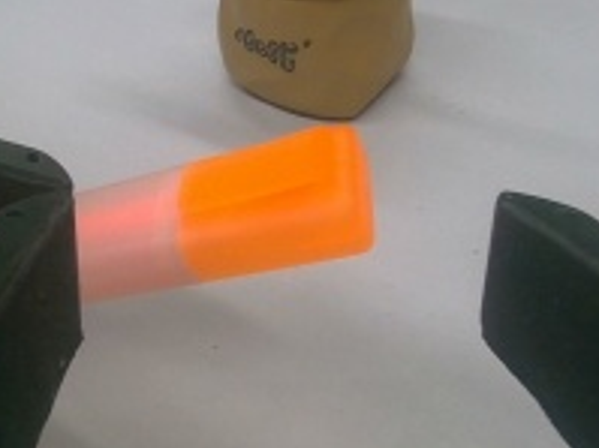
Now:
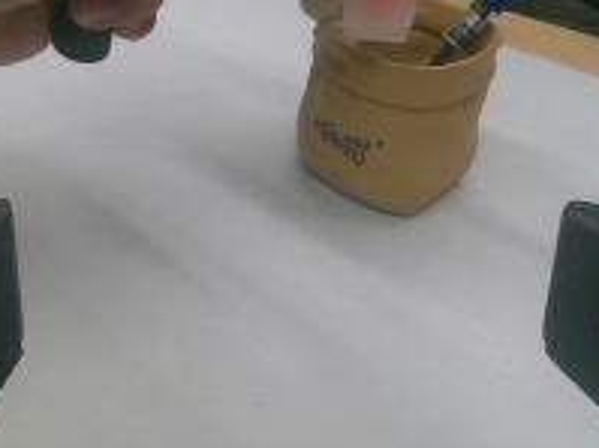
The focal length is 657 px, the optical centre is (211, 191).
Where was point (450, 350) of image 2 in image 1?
[413, 252]
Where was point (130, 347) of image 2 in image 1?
hidden
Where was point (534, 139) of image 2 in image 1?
[474, 15]
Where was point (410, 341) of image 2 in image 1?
[371, 250]
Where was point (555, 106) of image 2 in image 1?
out of view
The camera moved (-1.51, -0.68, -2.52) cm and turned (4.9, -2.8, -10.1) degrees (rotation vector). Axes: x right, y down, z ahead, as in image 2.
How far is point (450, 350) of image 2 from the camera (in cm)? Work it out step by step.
Match in image 1: (413, 252)
Lens distortion: small
With the camera's turn undone = (413, 252) rotated by (-4.9, 2.8, 10.1) degrees = (432, 349)
Disparity in x = 432 - 450 = -18 px
Pixels from centre = 432 - 211 = 221 px
Depth = (focal length · move right - pixels from centre · move ahead) / disparity = (657 · (-1.51) - 221 · (-2.52)) / (-18) = (-992.07 - (-556.92)) / (-18) = -435.15 / (-18) = 24.2 cm
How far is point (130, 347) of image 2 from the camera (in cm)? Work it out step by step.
Match in image 1: hidden, so can't triangulate
Depth ≈ 24.8 cm
